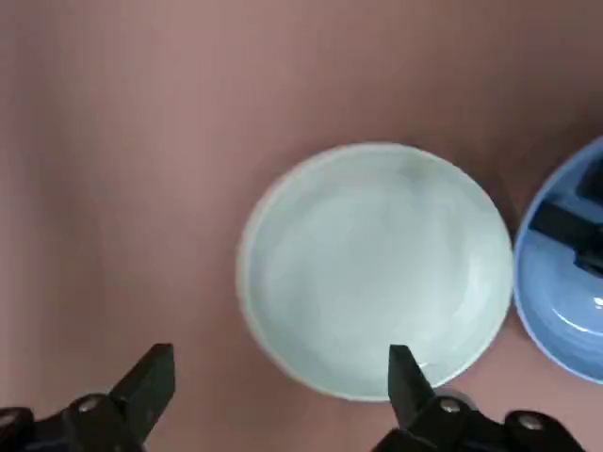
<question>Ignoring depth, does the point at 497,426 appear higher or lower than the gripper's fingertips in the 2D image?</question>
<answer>lower</answer>
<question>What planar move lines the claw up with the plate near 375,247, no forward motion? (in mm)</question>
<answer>64 to the right, then 20 up</answer>
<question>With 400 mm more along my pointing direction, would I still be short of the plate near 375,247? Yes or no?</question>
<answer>no</answer>
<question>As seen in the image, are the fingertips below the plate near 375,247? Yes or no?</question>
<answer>yes</answer>
